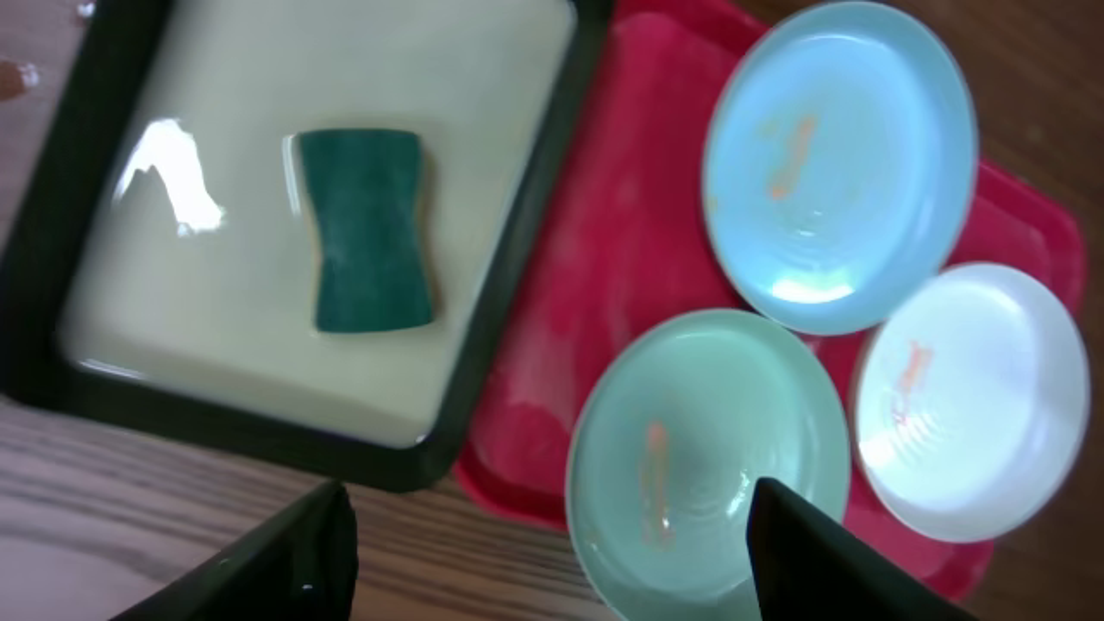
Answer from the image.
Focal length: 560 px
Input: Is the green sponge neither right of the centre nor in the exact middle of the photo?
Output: Yes.
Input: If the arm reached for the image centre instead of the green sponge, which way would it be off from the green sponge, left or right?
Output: Right.
